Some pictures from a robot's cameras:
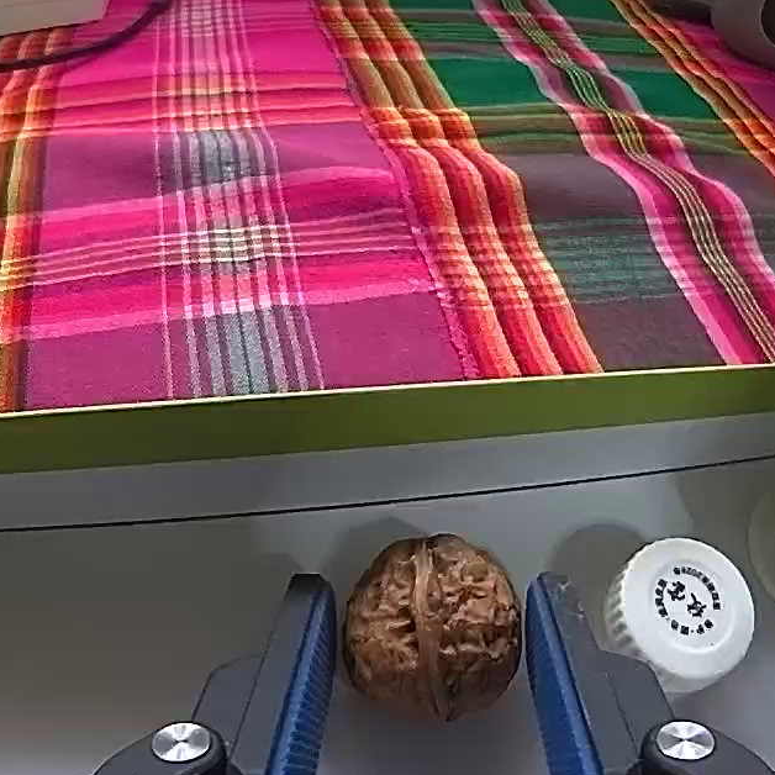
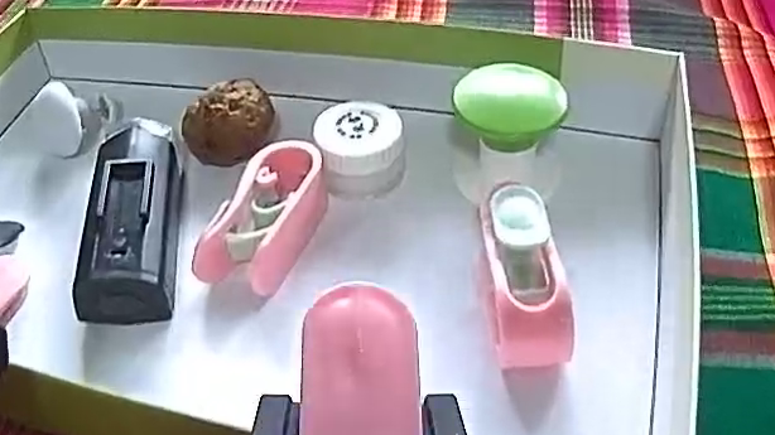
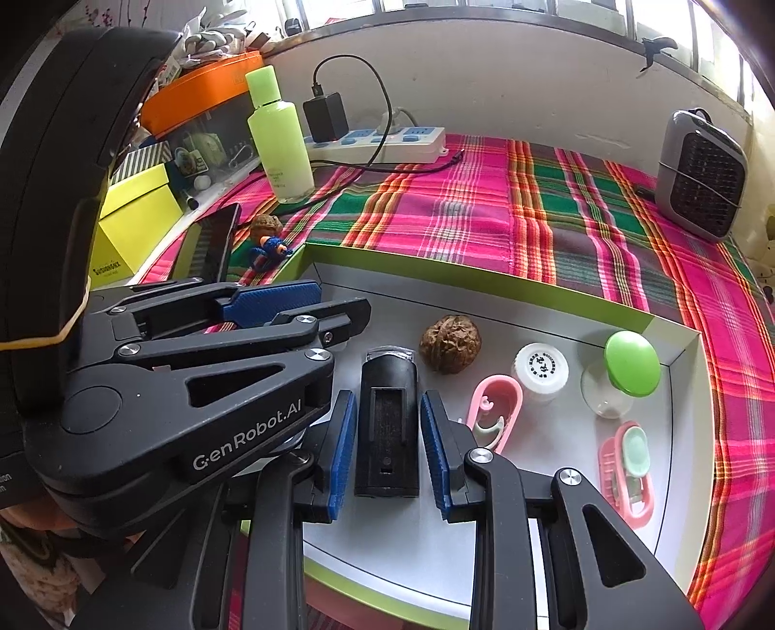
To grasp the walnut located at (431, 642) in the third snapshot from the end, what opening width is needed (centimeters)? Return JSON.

{"estimate_cm": 2.7}

